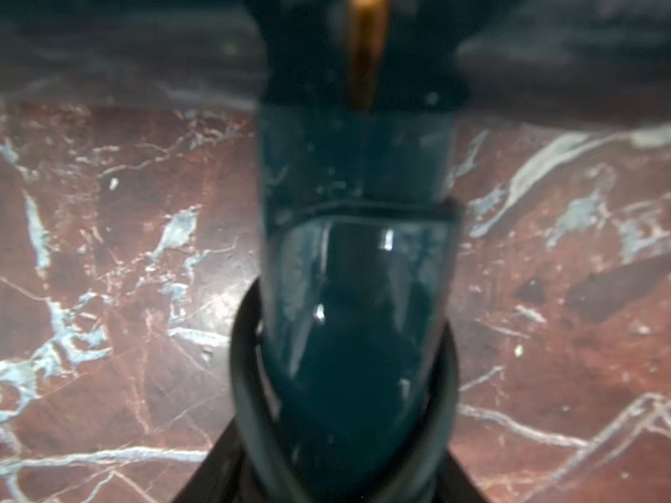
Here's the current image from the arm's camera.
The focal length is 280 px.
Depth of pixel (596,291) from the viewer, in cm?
8.5 cm
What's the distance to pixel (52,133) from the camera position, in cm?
7.5 cm
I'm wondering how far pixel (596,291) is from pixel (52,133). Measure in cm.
15.9 cm
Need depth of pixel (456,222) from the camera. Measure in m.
0.078 m
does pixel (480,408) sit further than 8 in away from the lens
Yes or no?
no
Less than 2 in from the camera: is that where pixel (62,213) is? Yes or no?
no
